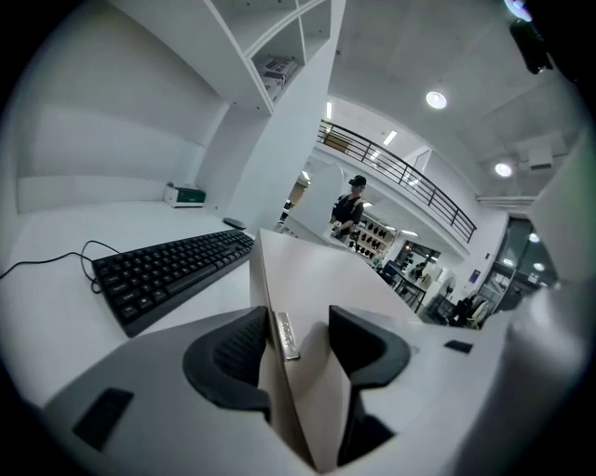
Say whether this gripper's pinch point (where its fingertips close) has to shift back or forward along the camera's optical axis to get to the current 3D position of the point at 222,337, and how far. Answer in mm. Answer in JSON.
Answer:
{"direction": "back", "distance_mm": 57}

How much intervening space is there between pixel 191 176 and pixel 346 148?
4.502 meters

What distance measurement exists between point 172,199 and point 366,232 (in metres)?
4.631

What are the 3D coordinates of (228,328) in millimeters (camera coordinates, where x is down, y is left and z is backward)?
(47, 35, -61)

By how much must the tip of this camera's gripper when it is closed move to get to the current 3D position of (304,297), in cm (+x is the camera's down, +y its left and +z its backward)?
(-0.4, 0.1, -0.3)

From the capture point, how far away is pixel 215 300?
0.220 m

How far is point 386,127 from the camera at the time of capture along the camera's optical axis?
3.348 meters

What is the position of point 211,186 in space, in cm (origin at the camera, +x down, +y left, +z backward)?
(-24.1, 39.4, -56.9)

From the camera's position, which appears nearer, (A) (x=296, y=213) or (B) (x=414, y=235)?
(A) (x=296, y=213)

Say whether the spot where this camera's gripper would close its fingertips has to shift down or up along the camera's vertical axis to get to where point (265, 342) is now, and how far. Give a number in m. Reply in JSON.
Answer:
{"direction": "down", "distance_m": 0.026}

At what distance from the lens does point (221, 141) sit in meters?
0.521

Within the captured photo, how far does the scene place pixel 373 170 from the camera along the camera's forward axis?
11.497ft

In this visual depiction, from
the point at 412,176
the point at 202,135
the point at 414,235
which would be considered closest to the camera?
the point at 202,135

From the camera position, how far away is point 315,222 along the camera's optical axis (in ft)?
5.510

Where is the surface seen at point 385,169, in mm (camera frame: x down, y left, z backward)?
(-2095, -2672, -3616)

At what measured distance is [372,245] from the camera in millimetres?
4243

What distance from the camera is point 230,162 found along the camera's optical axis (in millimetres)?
536

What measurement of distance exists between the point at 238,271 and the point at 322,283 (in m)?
0.267

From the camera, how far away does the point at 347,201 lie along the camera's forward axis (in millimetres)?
2033

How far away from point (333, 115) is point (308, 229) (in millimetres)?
4559

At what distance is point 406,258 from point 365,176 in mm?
3671

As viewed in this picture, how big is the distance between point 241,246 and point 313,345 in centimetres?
37.1

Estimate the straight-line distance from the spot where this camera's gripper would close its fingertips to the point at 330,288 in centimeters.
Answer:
3.0

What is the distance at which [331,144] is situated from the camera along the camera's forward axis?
3.810m

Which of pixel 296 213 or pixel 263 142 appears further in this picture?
pixel 296 213

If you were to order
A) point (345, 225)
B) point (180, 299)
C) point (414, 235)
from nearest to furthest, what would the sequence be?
point (180, 299), point (345, 225), point (414, 235)

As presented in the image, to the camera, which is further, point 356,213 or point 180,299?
point 356,213
